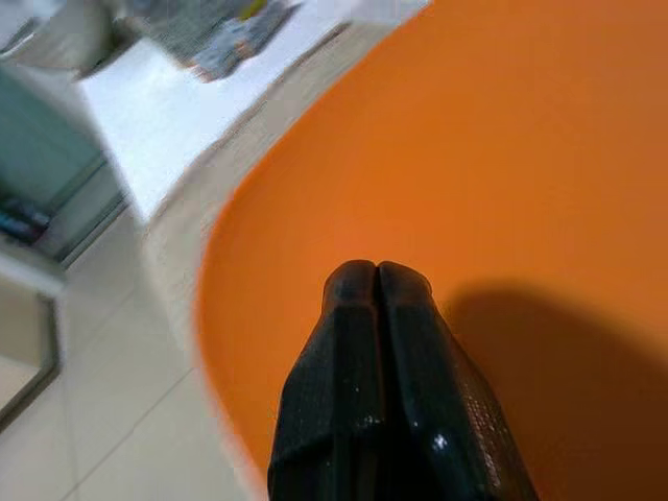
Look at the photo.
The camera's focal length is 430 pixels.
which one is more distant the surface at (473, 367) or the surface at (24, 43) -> surface at (24, 43)
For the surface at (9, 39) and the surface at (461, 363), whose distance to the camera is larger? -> surface at (9, 39)
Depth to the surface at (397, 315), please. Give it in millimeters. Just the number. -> 72
